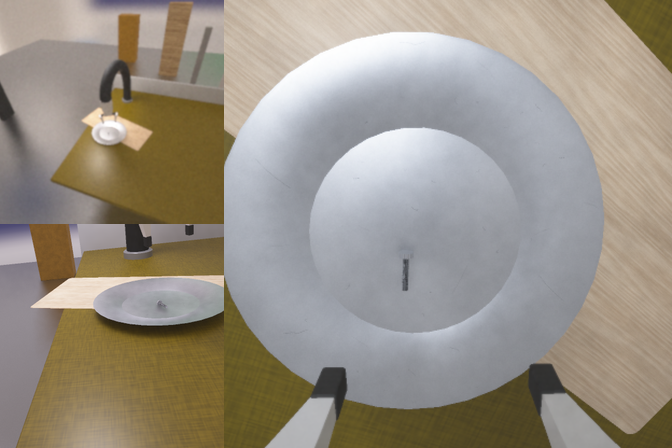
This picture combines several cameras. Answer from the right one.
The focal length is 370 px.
Prompt: Find the real distance, not the image one, between the plate at [425, 187] and the spot at pixel [543, 101]. Use metres.
Response: 0.087m.

Prompt: How far off is the bolt at [406, 258] from whoever took this picture, in metres?
Response: 0.233m.

Prompt: Using depth, how far is the spot at pixel [330, 96] from the bolt at [406, 258], in metres?
Response: 0.105m.

